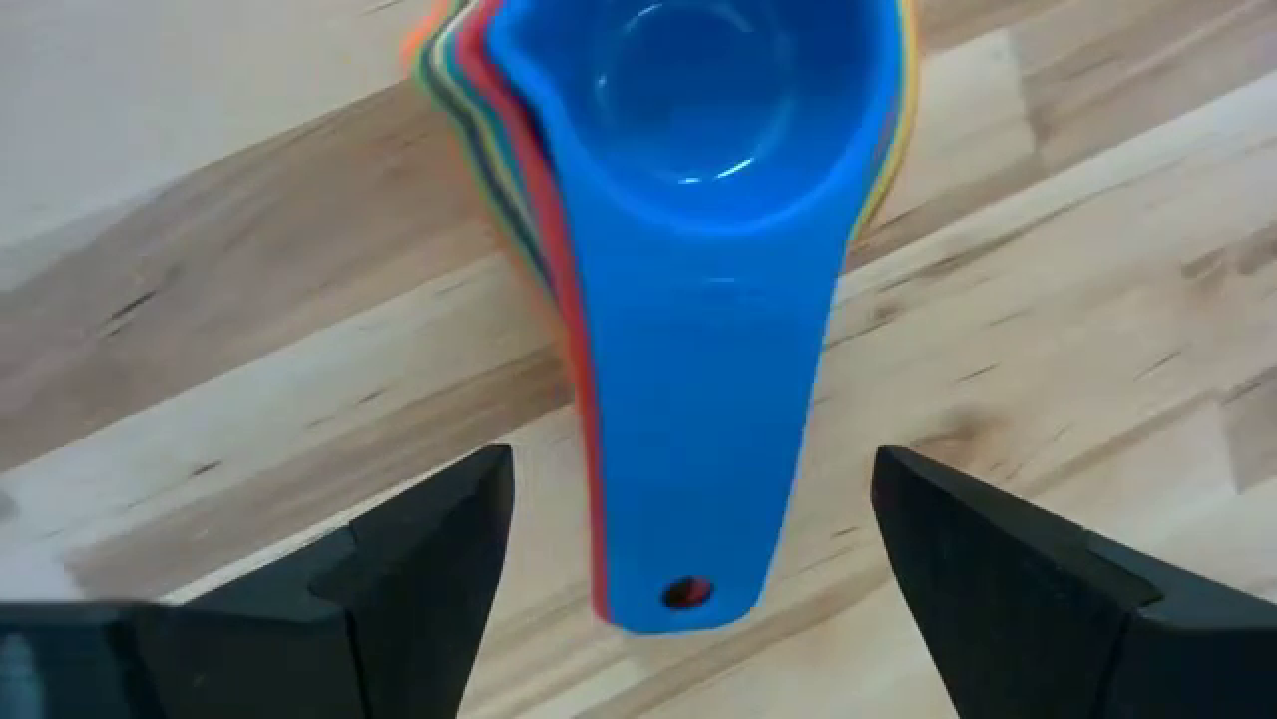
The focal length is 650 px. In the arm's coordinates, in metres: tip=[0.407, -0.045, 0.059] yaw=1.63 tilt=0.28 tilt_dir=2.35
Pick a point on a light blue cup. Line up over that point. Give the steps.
Light blue cup: at (725, 238)
Where the gripper would land: (696, 470)
Offset right in the picture ≈ 0.000 m
Offset up in the picture ≈ 0.039 m
Picture right, in the arm's axes = (cos(yaw), sin(yaw)) = (cos(1.63), sin(1.63)) = (-0.059, 0.998)
Picture up, in the arm's axes = (-sin(yaw), cos(yaw)) = (-0.998, -0.059)
Move = offset right · picture right + offset up · picture up = 0.000 · (-0.059, 0.998) + 0.039 · (-0.998, -0.059) = (-0.039, -0.002) m
Goal = tip + move = (0.407, -0.045) + (-0.039, -0.002) = (0.368, -0.047) m
Distance to move = √((-0.039)² + (-0.002)²) = 0.039 m
Already lined up (within 0.02 m)? 0.039 ≥ 0.02, so no
